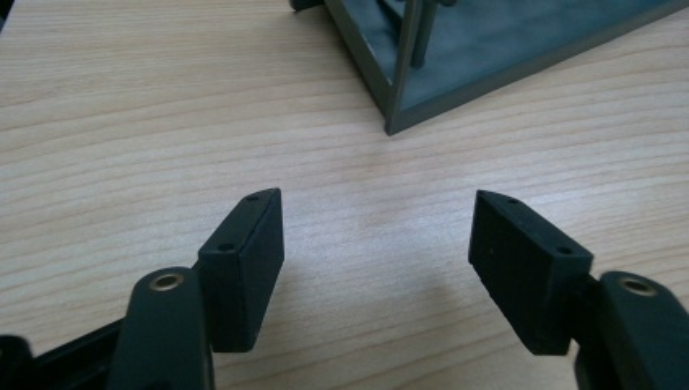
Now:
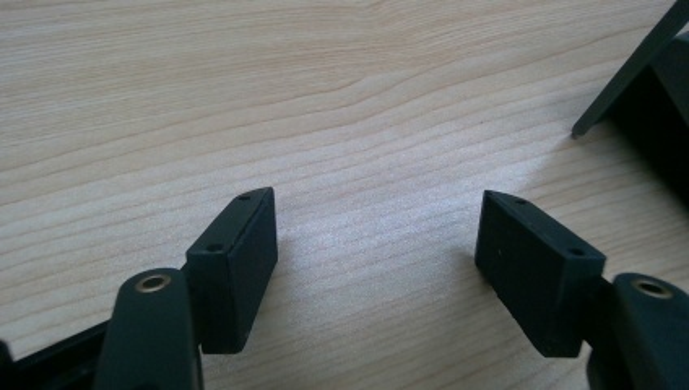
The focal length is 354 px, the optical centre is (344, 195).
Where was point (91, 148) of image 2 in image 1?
[184, 100]
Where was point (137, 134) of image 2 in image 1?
[223, 92]
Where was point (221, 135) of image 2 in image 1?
[295, 101]
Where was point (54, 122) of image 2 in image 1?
[152, 76]
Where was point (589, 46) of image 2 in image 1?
[617, 59]
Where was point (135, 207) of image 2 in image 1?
[223, 152]
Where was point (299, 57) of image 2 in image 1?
hidden
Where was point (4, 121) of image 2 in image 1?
[110, 71]
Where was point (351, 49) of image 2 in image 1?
hidden
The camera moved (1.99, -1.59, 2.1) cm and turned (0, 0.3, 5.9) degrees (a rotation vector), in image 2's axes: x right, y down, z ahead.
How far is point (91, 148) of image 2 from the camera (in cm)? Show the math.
In image 1: (184, 100)
Lens distortion: small
Without the rotation = (184, 100) rotated by (0, -0.3, -5.9) degrees = (173, 117)
Parallax in x = 173 - 91 = 82 px
Pixels from centre = 173 - 344 = -171 px
Depth = (focal length * move right - pixels from centre * move ahead) / parallax = (354 * 1.99 - (-171) * 2.1) / 82 = (704.46 - (-359.1)) / 82 = 1063.56 / 82 = 13.0 cm
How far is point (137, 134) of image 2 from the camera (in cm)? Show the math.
In image 1: (223, 92)
Lens distortion: small
Without the rotation = (223, 92) rotated by (0, -0.3, -5.9) degrees = (211, 105)
Parallax in x = 211 - 137 = 74 px
Pixels from centre = 211 - 344 = -133 px
Depth = (focal length * move right - pixels from centre * move ahead) / parallax = (354 * 1.99 - (-133) * 2.1) / 74 = (704.46 - (-279.3)) / 74 = 983.76 / 74 = 13.3 cm
